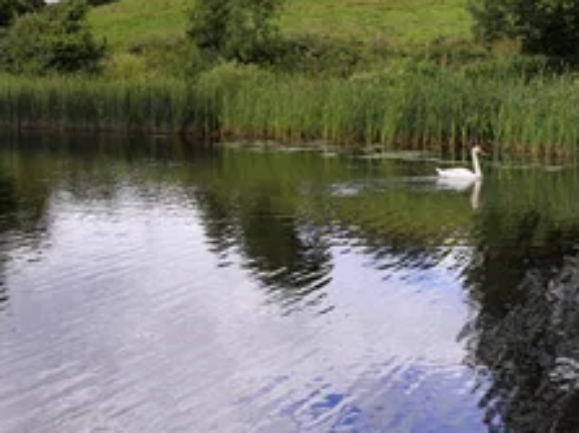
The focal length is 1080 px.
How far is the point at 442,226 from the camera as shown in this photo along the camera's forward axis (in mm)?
16305

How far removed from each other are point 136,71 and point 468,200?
28913mm

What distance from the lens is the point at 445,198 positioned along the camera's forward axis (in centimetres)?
1920

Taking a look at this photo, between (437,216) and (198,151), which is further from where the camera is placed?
(198,151)

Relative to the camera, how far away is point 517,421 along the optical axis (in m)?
7.99

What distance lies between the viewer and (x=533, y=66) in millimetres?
35017

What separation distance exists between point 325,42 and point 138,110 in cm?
1089

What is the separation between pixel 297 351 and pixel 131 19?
177 feet

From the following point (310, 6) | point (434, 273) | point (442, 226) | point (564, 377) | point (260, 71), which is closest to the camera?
point (564, 377)

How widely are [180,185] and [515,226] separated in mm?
8609

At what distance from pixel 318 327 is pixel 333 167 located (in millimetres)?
14395

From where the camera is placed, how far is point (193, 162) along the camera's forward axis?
2759 cm

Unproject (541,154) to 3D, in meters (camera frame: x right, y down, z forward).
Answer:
(5.89, -1.45, 24.87)

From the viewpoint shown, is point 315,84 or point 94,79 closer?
point 315,84

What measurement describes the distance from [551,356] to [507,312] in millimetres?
1691

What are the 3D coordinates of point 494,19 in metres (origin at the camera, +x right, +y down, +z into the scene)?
(6.91, -6.67, 35.82)

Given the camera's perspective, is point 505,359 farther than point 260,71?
No

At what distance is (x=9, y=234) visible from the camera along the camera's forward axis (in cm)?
1692

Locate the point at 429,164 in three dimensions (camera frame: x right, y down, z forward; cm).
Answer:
(322, -119, 2466)

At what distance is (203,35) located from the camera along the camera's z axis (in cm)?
4381

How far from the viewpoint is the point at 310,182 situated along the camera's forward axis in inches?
874

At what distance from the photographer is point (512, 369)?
923 centimetres

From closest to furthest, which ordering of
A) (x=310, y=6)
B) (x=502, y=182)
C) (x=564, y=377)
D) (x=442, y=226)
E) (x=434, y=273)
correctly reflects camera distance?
1. (x=564, y=377)
2. (x=434, y=273)
3. (x=442, y=226)
4. (x=502, y=182)
5. (x=310, y=6)
